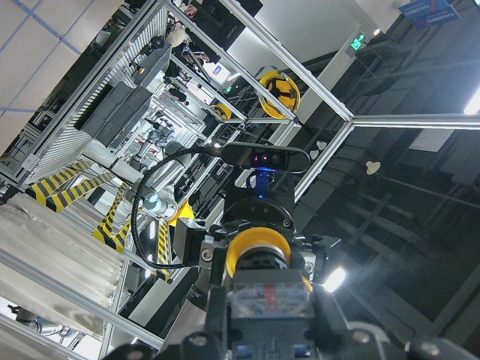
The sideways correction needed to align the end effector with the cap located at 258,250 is 0.4 cm to the left.
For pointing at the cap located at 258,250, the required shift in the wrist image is up.
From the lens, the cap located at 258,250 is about 19.7 cm away.
